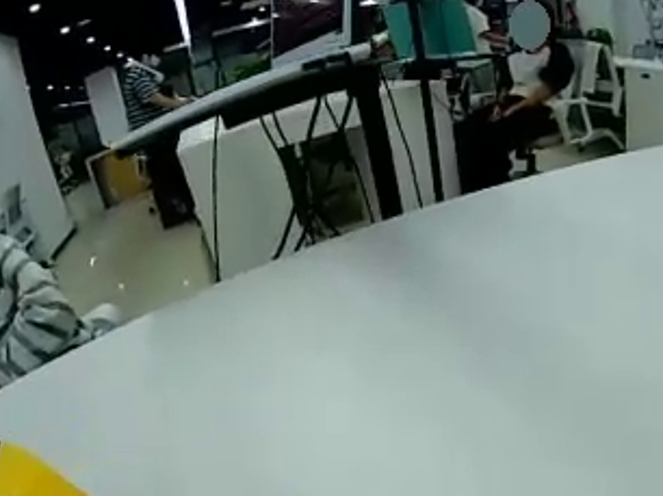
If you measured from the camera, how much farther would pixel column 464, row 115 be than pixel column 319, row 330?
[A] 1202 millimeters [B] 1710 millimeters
B
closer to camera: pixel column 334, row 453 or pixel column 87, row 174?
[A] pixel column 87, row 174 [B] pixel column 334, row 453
B
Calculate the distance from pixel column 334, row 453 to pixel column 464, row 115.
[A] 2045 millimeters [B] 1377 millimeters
A
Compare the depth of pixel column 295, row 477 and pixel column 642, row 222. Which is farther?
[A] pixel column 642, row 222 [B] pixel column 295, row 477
A
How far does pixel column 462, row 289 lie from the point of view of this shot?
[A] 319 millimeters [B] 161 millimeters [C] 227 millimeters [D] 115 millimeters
A
